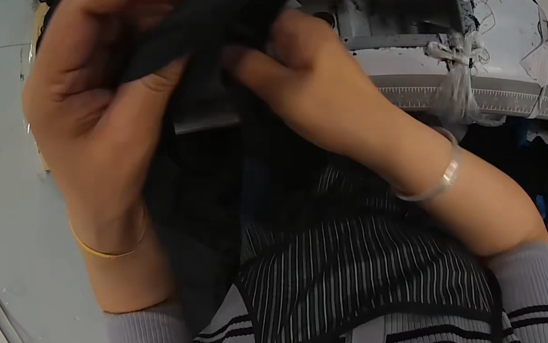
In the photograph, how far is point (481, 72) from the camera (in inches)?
7.83

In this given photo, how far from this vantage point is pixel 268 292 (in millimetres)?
217

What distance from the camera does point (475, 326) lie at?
0.14 m

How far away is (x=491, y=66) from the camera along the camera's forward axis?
194 mm

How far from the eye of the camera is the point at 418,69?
0.23 metres

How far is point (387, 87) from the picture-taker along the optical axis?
0.25m

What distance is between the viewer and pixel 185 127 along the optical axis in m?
0.34

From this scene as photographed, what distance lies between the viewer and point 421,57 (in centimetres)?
22.2

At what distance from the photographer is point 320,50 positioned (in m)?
0.15
